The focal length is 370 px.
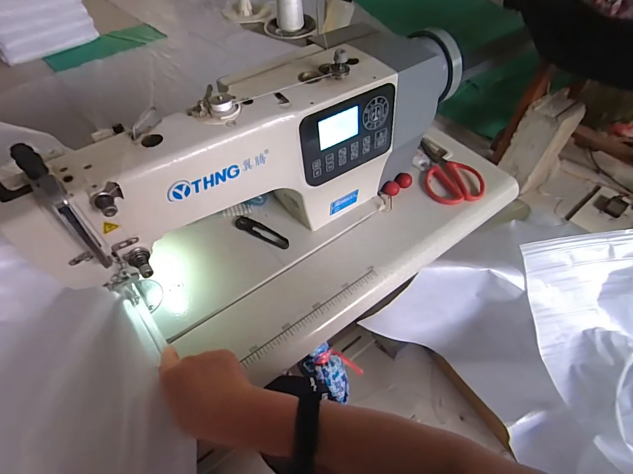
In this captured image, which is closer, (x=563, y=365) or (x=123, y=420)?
(x=123, y=420)

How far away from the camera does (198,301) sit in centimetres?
52.6

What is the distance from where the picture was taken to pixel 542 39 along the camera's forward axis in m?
1.275

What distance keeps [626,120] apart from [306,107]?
1932 millimetres

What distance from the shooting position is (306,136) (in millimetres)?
439

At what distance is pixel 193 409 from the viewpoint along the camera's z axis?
36.1 cm

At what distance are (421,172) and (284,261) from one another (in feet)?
1.012

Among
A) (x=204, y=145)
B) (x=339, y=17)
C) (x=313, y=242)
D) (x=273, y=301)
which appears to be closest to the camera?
(x=204, y=145)

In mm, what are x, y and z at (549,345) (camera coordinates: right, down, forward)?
(410, 191, 646)

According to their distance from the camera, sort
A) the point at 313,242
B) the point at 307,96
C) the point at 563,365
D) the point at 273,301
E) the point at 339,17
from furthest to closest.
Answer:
the point at 339,17 > the point at 563,365 > the point at 313,242 > the point at 273,301 > the point at 307,96

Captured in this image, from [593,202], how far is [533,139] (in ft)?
1.256

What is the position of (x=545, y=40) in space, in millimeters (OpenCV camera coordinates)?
(797, -686, 1267)

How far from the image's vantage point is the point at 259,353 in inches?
18.67

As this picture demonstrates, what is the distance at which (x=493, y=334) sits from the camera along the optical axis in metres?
0.728

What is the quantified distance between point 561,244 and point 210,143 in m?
0.631

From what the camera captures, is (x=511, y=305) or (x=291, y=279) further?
(x=511, y=305)

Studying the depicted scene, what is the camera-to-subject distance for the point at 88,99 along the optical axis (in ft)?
6.753

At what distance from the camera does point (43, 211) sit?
327 mm

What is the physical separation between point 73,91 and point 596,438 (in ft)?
8.514

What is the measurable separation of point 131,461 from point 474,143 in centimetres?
176.0

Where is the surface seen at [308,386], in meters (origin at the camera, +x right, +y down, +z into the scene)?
(-0.014, 0.259, 0.634)

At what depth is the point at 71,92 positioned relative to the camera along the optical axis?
2.040 metres

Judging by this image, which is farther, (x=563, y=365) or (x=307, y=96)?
(x=563, y=365)
